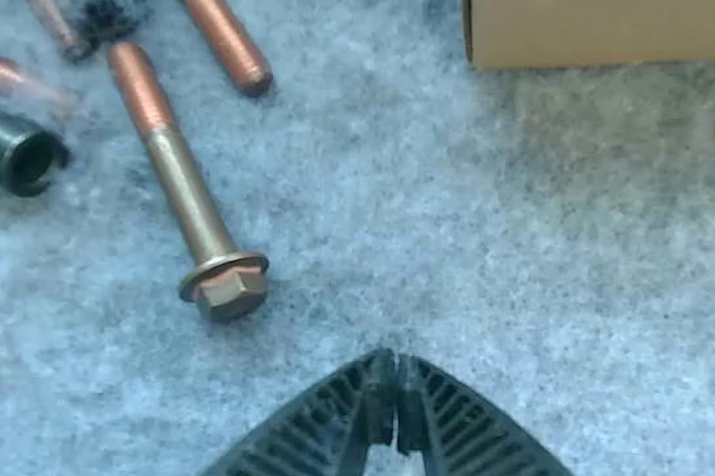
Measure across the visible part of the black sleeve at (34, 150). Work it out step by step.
True size ~ 1.9 cm
Edge pixels: (34, 120), (34, 195)
Apparent size = 195 - 120 = 75 px
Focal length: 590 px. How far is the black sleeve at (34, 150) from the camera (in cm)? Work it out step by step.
Distance from the camera = focal length * true size / apparent size = 590 * 1.9 / 75 = 14.9 cm
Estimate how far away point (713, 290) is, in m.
0.135
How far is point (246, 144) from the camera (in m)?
0.147
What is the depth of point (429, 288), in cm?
13.9
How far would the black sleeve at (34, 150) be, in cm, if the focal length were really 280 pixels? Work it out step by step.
Distance from the camera = focal length * true size / apparent size = 280 * 1.9 / 75 = 7.1 cm
